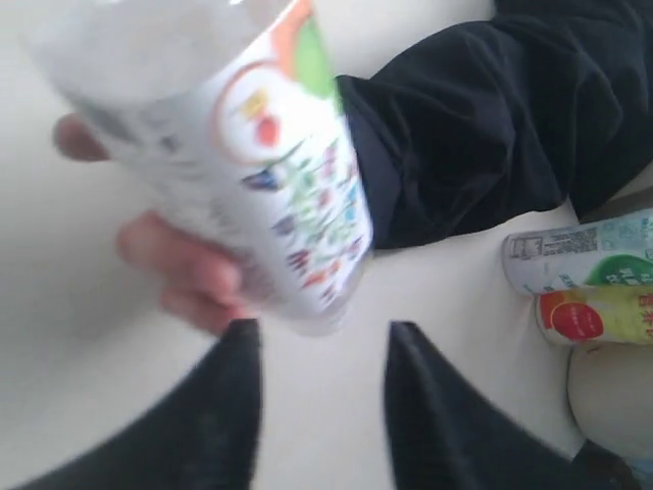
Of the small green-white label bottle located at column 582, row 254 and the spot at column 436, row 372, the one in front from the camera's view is the spot at column 436, row 372.
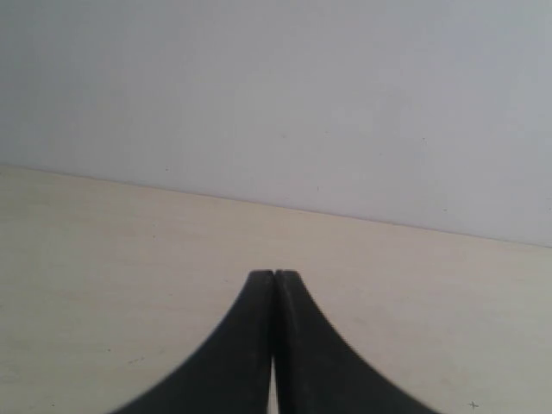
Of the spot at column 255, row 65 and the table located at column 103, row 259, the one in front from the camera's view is the table located at column 103, row 259.
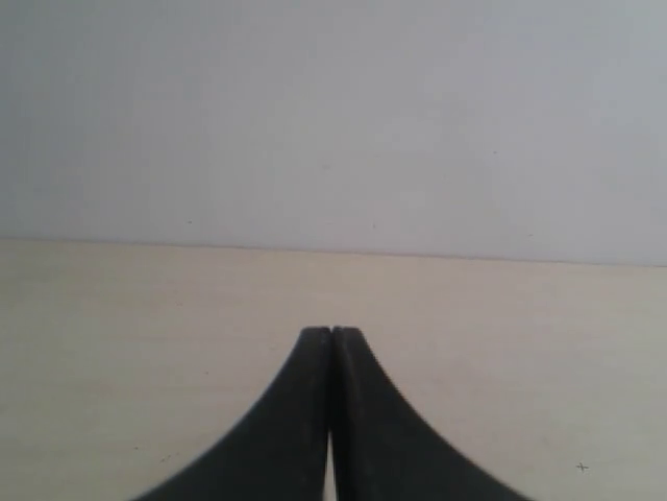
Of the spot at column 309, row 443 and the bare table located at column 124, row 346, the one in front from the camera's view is the spot at column 309, row 443.
